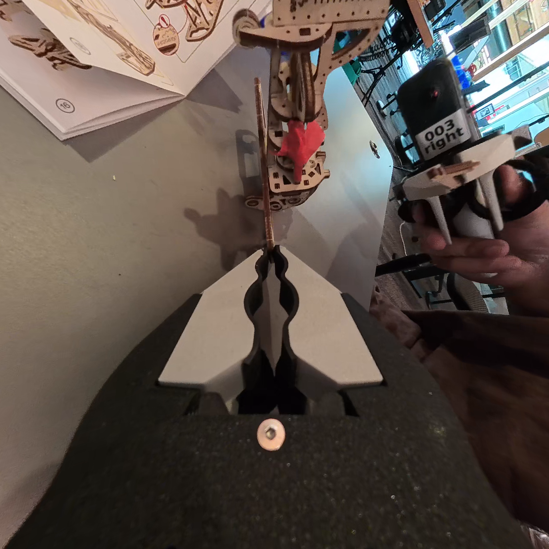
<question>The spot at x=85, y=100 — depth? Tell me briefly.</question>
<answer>Approximately 11.1 cm.</answer>
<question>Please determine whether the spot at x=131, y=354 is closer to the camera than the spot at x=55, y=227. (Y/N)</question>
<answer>Y</answer>
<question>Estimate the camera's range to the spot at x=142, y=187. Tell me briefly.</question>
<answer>About 12.6 cm.</answer>
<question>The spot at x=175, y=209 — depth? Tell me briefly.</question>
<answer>The depth is 13.5 cm.</answer>
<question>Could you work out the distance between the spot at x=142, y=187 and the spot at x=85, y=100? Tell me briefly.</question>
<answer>About 4.3 cm, straight-line.</answer>
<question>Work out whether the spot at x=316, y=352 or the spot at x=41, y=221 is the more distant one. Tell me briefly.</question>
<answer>Looks like the spot at x=41, y=221.</answer>
